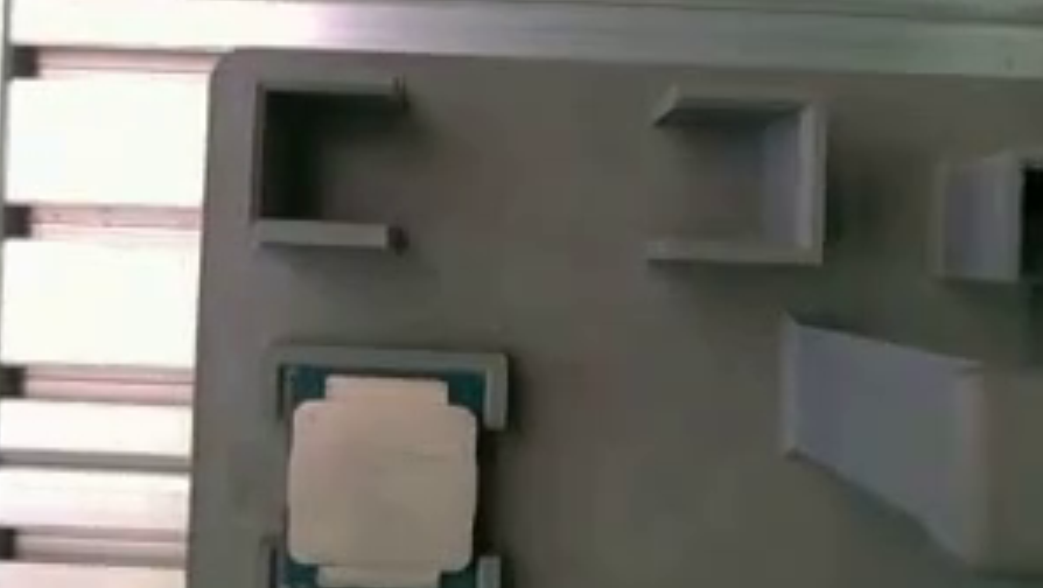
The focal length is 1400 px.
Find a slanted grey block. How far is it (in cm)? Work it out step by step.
Location: (1023, 467)
Edges: (949, 551), (981, 365)
Size in the image = √((981 - 949)² + (551 - 365)²) = 189 px
Real size ≈ 2.8 cm
Depth = focal length · real size / size in the image = 1400 · 2.8 / 189 = 20.7 cm
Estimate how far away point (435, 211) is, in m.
0.338
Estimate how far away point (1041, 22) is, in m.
0.346
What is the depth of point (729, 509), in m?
0.336
